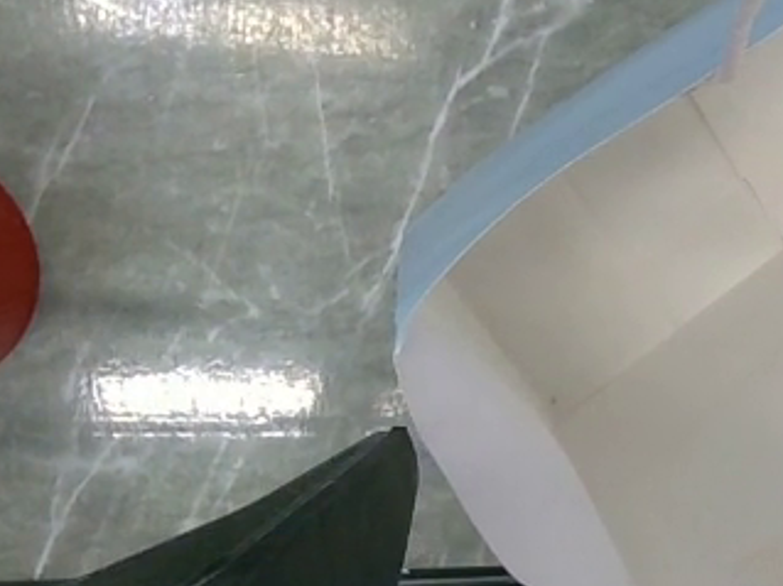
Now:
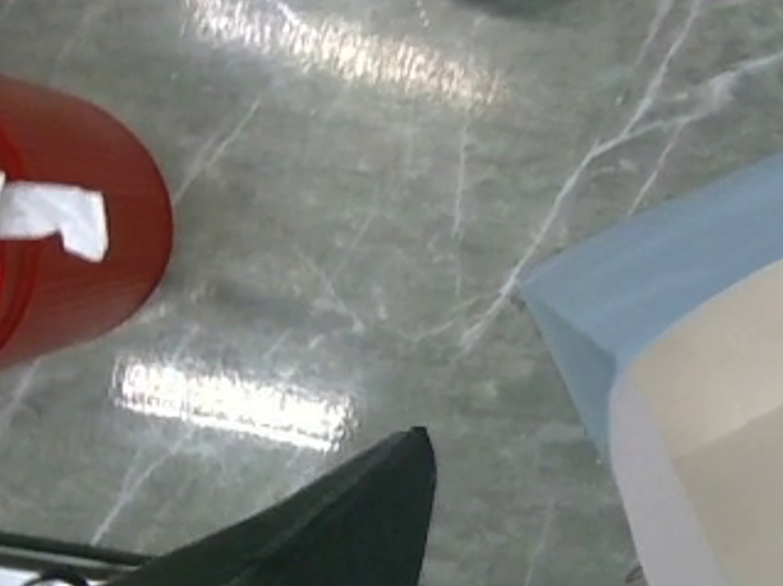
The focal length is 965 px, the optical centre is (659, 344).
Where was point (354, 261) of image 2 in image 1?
[233, 244]
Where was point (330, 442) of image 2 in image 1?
[253, 433]
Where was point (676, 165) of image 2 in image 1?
[547, 81]
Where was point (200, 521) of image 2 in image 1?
[139, 534]
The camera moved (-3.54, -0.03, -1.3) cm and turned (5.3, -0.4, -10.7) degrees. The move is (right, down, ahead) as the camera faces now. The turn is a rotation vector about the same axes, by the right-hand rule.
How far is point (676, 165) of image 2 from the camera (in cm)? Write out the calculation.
In image 1: (547, 81)
Lens distortion: small
Corrected for the turn = (547, 81) rotated by (-5.3, 0.4, 10.7) degrees = (598, 159)
Parallax in x = 598 − 676 = -78 px
Pixels from centre = 598 − 659 = -61 px
Depth = (focal length × move right − pixels from centre × move ahead) ÷ parallax = (965 × (-3.54) − (-61) × (-1.3)) ÷ (-78) = (-3416.1 − 79.3) ÷ (-78) = -3495.4 ÷ (-78) = 44.8 cm
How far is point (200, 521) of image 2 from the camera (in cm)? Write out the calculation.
In image 1: (139, 534)
Lens distortion: small
Corrected for the turn = (139, 534) rotated by (-5.3, 0.4, 10.7) degrees = (103, 525)
Parallax in x = 103 − 200 = -97 px
Pixels from centre = 103 − 659 = -556 px
Depth = (focal length × move right − pixels from centre × move ahead) ÷ parallax = (965 × (-3.54) − (-556) × (-1.3)) ÷ (-97) = (-3416.1 − 722.8) ÷ (-97) = -4138.9 ÷ (-97) = 42.7 cm
